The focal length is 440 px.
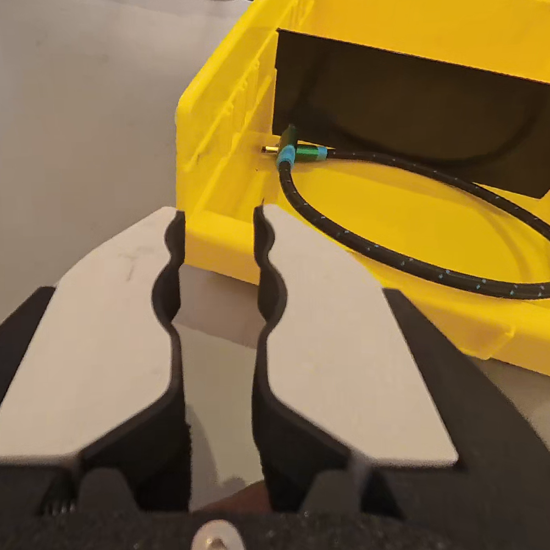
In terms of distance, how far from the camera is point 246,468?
0.604 ft

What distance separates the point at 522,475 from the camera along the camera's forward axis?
6.8cm

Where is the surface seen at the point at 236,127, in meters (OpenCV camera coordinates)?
(-0.023, -0.078, 0.225)

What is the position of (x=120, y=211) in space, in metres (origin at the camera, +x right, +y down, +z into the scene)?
(-0.096, -0.040, 0.255)

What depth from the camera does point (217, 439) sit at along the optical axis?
0.19m

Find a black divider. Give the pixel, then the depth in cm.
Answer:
[438, 111], 27.9 cm

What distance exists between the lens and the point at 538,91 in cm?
25.7

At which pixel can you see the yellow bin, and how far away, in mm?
[500,329], 188 mm

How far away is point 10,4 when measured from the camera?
39.4cm

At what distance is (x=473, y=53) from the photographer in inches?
14.57

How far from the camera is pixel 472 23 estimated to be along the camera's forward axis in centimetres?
35.5

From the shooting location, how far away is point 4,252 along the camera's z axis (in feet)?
0.74
